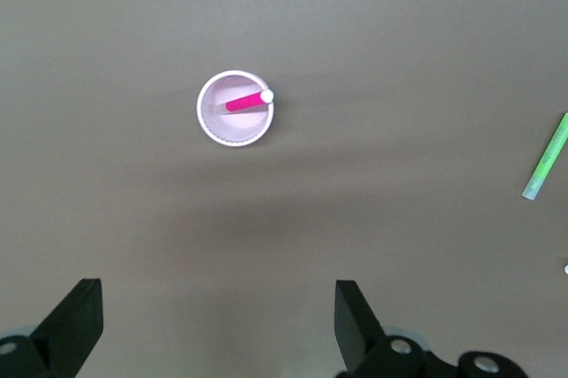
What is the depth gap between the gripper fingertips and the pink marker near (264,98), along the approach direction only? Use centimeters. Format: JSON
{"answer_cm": 29.4}
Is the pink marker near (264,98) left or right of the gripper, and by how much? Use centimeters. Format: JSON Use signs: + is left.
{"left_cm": -3.1}
